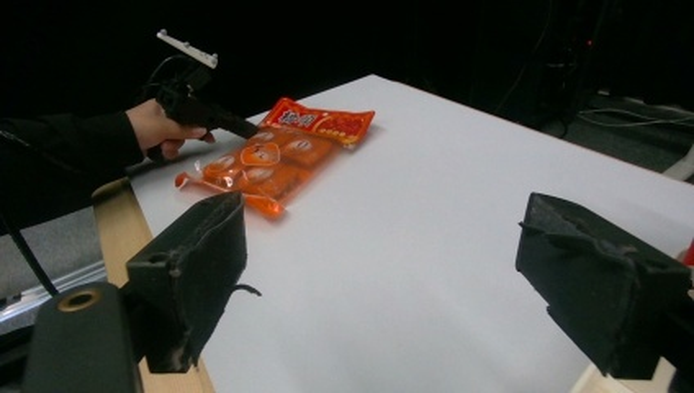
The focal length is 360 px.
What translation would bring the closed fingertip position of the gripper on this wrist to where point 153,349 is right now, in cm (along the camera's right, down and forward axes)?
(-4.6, 2.3, -4.4)

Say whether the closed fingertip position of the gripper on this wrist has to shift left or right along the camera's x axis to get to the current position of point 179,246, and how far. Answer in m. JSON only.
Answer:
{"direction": "left", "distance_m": 0.041}

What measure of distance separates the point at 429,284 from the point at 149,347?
274 mm

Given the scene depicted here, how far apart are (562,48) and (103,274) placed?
2143 millimetres

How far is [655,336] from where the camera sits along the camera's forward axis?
65 millimetres

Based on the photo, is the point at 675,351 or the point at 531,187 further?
the point at 531,187

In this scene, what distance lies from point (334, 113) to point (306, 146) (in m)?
0.115

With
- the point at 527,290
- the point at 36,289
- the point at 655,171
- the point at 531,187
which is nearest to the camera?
the point at 527,290

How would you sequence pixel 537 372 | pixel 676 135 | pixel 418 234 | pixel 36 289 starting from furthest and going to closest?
1. pixel 676 135
2. pixel 36 289
3. pixel 418 234
4. pixel 537 372

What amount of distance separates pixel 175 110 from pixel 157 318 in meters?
0.449

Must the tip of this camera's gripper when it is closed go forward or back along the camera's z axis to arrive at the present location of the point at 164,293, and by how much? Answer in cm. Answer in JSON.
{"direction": "back", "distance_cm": 4.8}

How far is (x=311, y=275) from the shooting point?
0.333 metres

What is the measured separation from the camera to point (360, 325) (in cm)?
28.8

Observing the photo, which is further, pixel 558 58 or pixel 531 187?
pixel 558 58

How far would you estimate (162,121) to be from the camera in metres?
0.468

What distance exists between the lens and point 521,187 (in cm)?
40.8

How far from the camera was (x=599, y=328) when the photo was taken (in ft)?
0.228

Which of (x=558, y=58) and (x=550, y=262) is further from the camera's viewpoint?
(x=558, y=58)

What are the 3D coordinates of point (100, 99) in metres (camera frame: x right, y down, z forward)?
(-0.677, -0.267, 0.974)

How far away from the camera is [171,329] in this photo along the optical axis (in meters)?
0.066

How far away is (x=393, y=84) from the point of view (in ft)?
2.288

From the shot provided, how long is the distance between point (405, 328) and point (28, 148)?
17.34 inches

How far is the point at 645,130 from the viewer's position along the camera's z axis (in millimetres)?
1651

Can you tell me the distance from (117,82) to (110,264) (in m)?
0.811

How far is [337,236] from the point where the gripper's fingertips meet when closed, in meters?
0.263

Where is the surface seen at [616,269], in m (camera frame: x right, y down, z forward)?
(0.050, 0.014, 0.065)

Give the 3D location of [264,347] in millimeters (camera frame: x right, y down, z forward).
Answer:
(-65, 120, 280)
